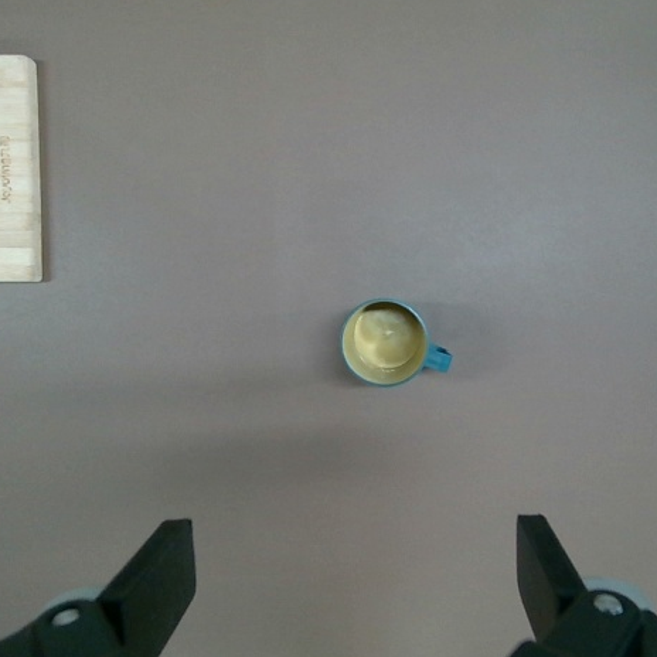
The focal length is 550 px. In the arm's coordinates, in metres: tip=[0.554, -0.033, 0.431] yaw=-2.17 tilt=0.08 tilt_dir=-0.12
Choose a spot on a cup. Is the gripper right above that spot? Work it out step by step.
Cup: at (387, 349)
Spot straight below the gripper: (394, 366)
Error right in the picture ~ -0.008 m
Error up in the picture ~ 0.017 m
Picture right, in the arm's axes = (cos(yaw), sin(yaw)) = (cos(-2.17), sin(-2.17)) = (-0.564, -0.826)
Picture up, in the arm's axes = (-sin(yaw), cos(yaw)) = (0.826, -0.564)
Move = error right * picture right + error up * picture up = -0.008 * (-0.564, -0.826) + 0.017 * (0.826, -0.564) = (0.019, -0.003) m
Goal = tip + move = (0.554, -0.033) + (0.019, -0.003) = (0.573, -0.036) m
Length of the move = sqrt(0.019**2 + (-0.003)**2) = 0.019 m
Lined up (within 0.02 m)? 0.019 < 0.02, so yes
